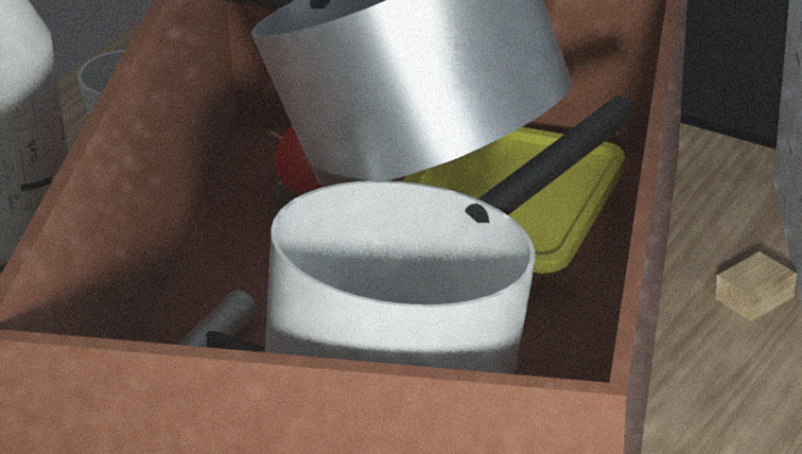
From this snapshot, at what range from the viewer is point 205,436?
1.298 meters

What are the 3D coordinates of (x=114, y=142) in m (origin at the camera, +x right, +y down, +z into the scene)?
(-0.206, -0.061, 1.522)

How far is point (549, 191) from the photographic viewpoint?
1.729m

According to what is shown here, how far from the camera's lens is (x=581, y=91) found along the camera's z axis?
180.0 centimetres

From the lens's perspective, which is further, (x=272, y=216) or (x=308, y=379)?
(x=272, y=216)

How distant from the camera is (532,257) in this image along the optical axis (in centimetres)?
135.6

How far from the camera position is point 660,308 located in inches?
65.03

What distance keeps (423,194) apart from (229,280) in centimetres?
30.8

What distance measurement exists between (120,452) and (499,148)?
571 mm

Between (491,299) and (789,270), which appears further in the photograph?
(789,270)

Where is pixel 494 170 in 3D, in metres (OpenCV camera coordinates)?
(0.077, -0.047, 1.759)

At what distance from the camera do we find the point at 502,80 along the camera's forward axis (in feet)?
4.630

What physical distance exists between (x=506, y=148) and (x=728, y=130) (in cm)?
24.1

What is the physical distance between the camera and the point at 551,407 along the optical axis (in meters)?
1.237

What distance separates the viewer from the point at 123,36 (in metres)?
2.027

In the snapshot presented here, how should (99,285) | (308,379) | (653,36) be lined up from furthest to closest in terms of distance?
(653,36)
(99,285)
(308,379)

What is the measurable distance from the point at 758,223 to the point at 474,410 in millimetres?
564

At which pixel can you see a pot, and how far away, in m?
(415, 265), 1.457 m
